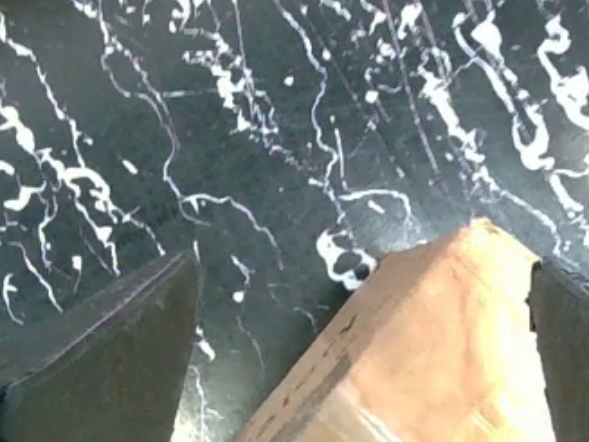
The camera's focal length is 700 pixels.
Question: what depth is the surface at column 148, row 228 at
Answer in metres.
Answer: 0.403 m

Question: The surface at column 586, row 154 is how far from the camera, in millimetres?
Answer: 397 mm

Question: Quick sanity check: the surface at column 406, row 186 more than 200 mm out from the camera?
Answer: Yes

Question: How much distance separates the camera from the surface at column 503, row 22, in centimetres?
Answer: 40.7 cm

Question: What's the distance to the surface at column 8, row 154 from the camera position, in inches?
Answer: 16.2 in

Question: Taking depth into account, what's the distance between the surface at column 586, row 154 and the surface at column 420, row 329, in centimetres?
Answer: 27.0 cm

